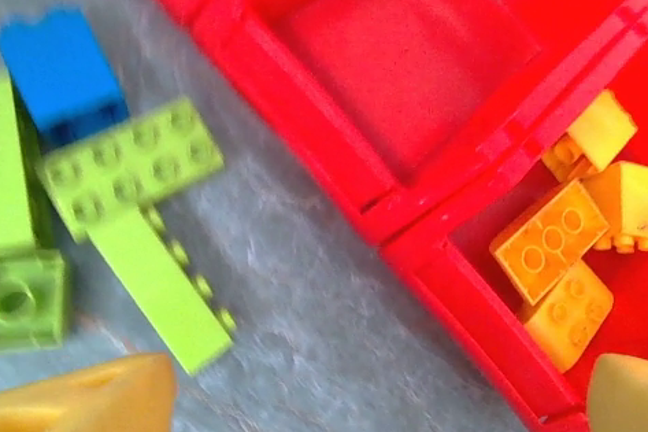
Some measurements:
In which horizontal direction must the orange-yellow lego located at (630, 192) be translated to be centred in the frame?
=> Left.
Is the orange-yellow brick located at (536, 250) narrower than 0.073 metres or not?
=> Yes.
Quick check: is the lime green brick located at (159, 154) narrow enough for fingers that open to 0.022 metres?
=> No.
